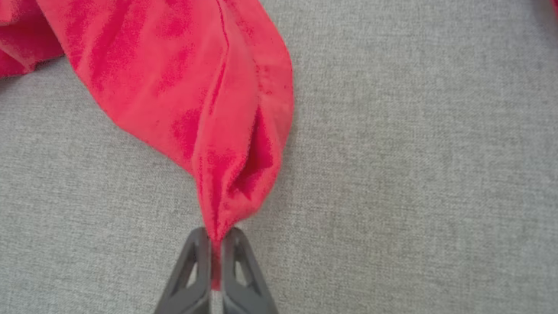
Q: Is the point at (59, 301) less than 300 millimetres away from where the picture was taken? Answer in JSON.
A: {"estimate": true}
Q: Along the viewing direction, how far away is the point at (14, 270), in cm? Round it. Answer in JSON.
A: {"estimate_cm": 16}
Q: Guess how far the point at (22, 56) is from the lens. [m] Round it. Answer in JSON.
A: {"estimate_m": 0.19}
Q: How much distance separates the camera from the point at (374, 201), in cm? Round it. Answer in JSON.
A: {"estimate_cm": 15}
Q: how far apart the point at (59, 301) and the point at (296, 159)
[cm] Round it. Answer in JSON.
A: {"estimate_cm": 12}
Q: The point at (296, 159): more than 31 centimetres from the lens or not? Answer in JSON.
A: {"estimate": false}
